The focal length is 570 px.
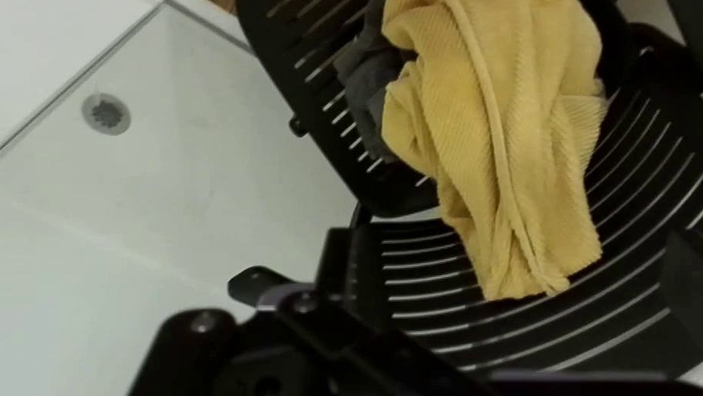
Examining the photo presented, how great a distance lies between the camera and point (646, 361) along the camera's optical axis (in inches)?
22.92

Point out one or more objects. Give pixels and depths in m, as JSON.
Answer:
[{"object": "tan towel", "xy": [508, 101], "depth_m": 0.612}, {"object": "dark grey towel", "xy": [368, 74], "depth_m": 0.797}]

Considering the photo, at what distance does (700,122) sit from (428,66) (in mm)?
300

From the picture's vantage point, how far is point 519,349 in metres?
0.675

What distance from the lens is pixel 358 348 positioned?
0.095 m

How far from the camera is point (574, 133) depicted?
25.22 inches

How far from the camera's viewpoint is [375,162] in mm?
946

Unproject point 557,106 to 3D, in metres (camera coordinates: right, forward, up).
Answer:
(0.233, 0.620, 0.103)

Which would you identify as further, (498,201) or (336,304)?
(498,201)

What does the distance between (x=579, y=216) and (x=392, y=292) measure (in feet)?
0.904

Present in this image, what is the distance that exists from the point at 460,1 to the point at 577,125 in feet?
0.651

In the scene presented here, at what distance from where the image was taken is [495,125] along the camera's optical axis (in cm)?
60.8

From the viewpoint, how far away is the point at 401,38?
0.711 metres

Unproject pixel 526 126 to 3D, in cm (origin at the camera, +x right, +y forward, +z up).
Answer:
(19.1, 60.4, 7.8)

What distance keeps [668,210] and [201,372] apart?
2.047 ft

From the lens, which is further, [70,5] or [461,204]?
[70,5]

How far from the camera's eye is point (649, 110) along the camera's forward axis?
643mm

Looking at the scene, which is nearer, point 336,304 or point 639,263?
point 336,304
